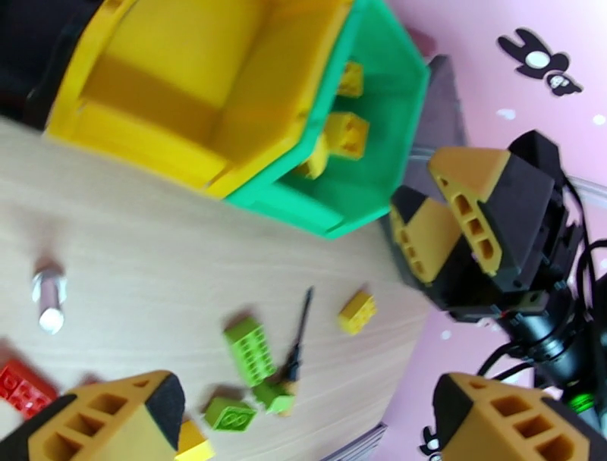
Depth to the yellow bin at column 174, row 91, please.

17.7 centimeters

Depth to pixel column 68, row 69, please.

8.3 centimeters

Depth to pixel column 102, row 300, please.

17.9 centimeters

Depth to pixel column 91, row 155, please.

15.2 centimeters

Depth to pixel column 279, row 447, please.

38.3 centimeters

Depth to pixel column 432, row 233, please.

20.2 centimeters

